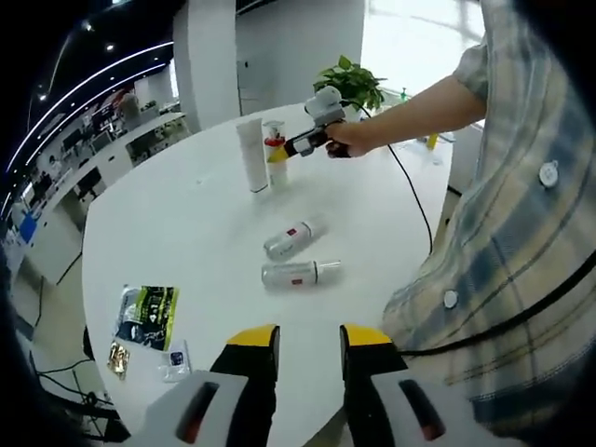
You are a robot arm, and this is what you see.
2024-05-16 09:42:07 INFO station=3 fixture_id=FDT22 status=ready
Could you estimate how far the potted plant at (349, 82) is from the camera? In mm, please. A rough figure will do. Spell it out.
seven hundred sixteen millimetres
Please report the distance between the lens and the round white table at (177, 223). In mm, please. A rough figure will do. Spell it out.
three hundred eighty-eight millimetres
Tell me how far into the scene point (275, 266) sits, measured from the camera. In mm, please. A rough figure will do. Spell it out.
two hundred ninety-three millimetres
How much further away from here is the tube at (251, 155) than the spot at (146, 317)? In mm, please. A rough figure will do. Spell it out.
one hundred eleven millimetres
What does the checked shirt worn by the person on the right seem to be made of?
Woven fabric
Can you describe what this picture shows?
A person in a plaid shirt holds a gripper device over a white table with bottles and small packets on it, in an office with a leafy plant nearby.
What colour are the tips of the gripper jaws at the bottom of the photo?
The tips of the gripper jaws are yellow.
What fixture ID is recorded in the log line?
The recorded fixture ID is FDT22.
